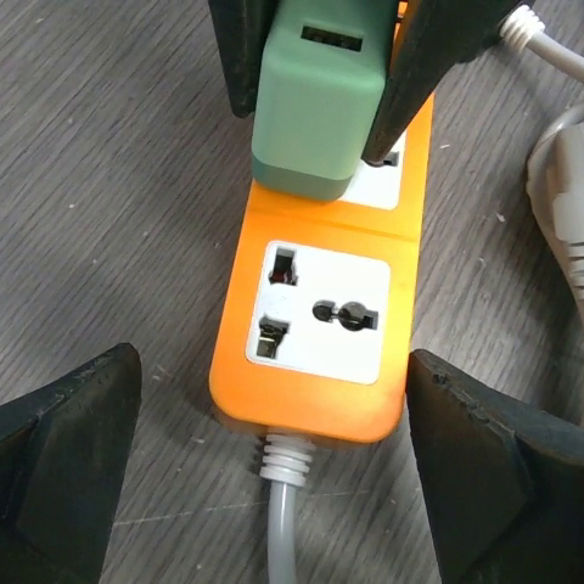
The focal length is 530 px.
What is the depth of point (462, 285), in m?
0.175
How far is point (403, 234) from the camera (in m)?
0.136
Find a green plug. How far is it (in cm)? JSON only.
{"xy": [329, 41], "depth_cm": 10.3}
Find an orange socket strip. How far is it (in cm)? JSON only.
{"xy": [268, 396], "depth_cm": 12.3}
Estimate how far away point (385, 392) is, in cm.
12.5
